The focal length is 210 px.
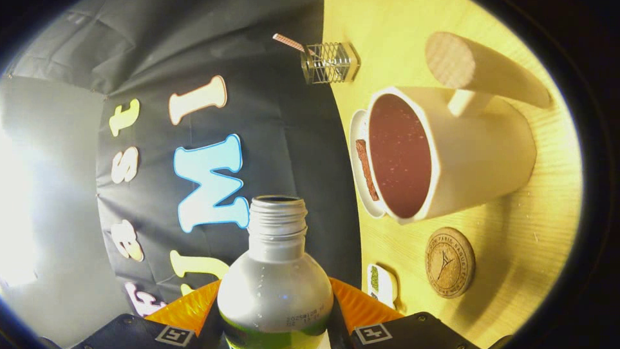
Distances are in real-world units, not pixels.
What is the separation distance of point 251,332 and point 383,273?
313mm

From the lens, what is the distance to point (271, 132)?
690 mm

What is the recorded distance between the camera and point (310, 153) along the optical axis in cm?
67.7

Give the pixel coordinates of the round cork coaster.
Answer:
[450,262]

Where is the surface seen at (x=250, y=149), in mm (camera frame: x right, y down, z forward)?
(-198, -101, 685)

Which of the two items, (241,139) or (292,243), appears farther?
(241,139)

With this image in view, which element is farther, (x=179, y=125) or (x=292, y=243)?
(x=179, y=125)

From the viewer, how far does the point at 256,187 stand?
0.67m

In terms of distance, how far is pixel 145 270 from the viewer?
0.63 m

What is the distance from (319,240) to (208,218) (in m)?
0.39

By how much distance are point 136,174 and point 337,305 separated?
38.53 inches

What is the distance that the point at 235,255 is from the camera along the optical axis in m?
0.64

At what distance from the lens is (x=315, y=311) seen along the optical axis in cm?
8.3

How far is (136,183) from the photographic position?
68.8 cm

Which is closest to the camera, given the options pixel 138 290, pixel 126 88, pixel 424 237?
pixel 424 237

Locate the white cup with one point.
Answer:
(476, 154)

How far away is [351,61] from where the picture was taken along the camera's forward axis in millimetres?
363

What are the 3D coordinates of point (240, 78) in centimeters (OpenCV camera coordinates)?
(-25.5, -44.4, 72.7)

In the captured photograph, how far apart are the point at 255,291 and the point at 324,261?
2.019 ft
